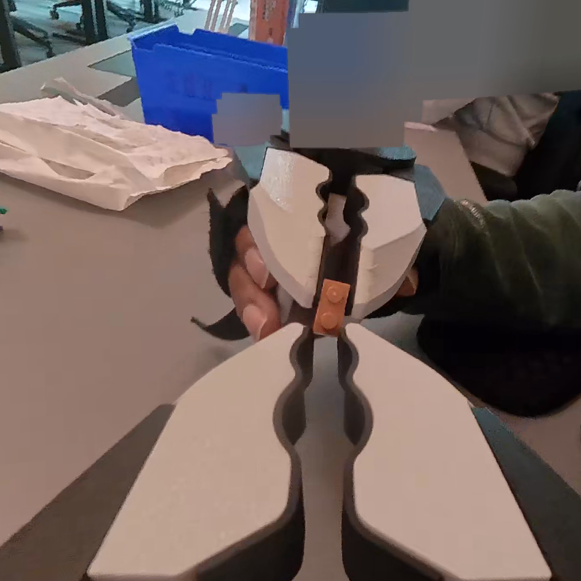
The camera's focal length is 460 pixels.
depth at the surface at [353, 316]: 140 millimeters
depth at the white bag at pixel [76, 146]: 502 millimeters
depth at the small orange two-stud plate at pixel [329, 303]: 136 millimeters
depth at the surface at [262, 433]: 85 millimeters
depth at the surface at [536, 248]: 333 millimeters
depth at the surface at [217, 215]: 201 millimeters
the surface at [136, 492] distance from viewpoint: 73 millimeters
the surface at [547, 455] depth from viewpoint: 287 millimeters
